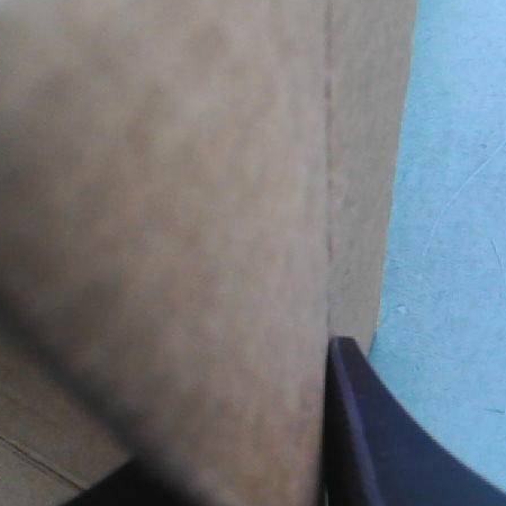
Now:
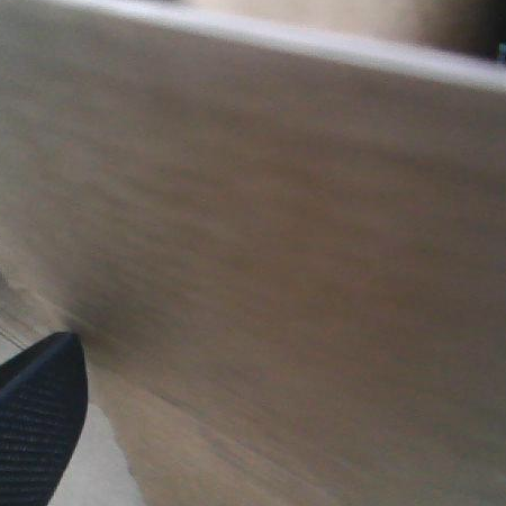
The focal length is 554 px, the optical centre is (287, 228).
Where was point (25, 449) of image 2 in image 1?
on the gripper
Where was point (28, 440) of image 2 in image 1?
on the gripper
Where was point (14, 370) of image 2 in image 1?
on the gripper
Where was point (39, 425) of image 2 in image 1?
on the gripper
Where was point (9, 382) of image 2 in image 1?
on the gripper
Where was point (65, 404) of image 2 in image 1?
on the gripper
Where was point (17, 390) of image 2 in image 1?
on the gripper
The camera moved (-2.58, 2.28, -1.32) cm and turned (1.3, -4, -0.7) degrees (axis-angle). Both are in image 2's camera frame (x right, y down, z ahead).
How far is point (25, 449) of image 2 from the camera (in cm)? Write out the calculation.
Same point in image 1: it moves with the camera, so can't triangulate
Depth by eye ~ 9.7 cm
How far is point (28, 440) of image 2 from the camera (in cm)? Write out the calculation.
Same point in image 1: it moves with the camera, so can't triangulate
Depth by eye ~ 9.8 cm
